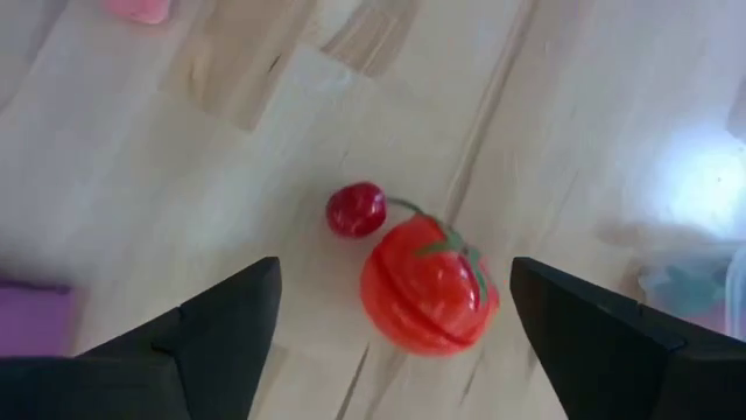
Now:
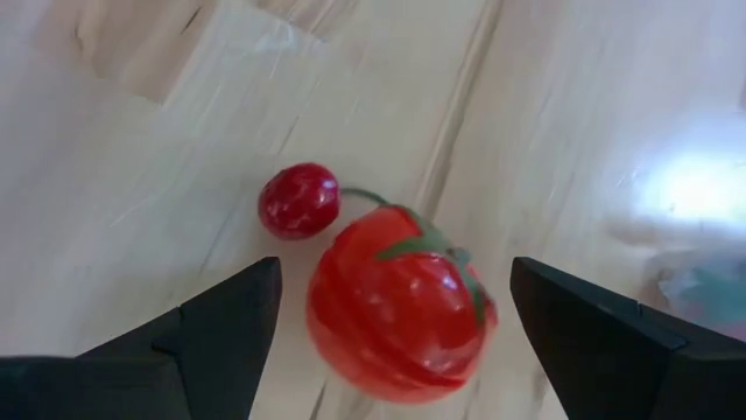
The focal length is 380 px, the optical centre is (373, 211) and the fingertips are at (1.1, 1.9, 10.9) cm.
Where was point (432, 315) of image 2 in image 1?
[451, 296]
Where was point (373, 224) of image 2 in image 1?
[410, 230]
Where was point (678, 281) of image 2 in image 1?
[654, 277]
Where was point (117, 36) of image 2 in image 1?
[219, 78]
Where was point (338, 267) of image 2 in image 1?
[384, 259]
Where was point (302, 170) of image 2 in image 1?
[359, 188]
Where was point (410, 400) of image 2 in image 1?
[433, 353]
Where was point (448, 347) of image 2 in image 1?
[462, 318]
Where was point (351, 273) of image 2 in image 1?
[393, 264]
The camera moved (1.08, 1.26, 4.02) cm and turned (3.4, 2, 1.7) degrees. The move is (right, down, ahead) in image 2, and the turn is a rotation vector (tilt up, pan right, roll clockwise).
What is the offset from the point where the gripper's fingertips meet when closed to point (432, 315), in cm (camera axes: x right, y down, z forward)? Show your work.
Match in image 1: (451, 296)
Lens distortion: small, but the point shifts too little to triangulate reliably
Depth ≈ 10.4 cm
Right of the camera = (x − centre x) × depth / focal length = (432 − 373) × 10.4 / 380 = 1.6 cm
Down from the camera = (y − centre y) × depth / focal length = (315 − 211) × 10.4 / 380 = 2.8 cm
Offset = (right, down, depth) − fingertips = (1.6, 2.8, 10.4) − (1.1, 1.9, 10.9) = (0.5, 0.9, -0.5) cm
Would closing now pinch that exact spot? yes
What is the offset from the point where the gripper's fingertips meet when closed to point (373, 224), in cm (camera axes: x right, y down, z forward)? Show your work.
Match in image 1: (410, 230)
Lens distortion: small
Corrected for the turn = (410, 230) rotated by (-3.4, -2, -1.7) degrees = (398, 252)
Disparity in y = 252 − 224 = 28 px
Pixels from centre = 252 − 211 = 41 px
Depth = (focal length × move down − pixels from centre × move ahead) / disparity = (380 × 1.26 − 41 × 4.02) / 28 = (478.8 − 164.82) / 28 = 313.98 / 28 = 11.2 cm
Right of the camera = (x − centre x) × depth / focal length = (373 − 373) × 11.2 / 380 = 0.0 cm
Down from the camera = (y − centre y) × depth / focal length = (224 − 211) × 11.2 / 380 = 0.4 cm
Offset = (right, down, depth) − fingertips = (0.0, 0.4, 11.2) − (1.1, 1.9, 10.9) = (-1.1, -1.5, 0.3) cm
Would closing now pinch that exact spot? maybe
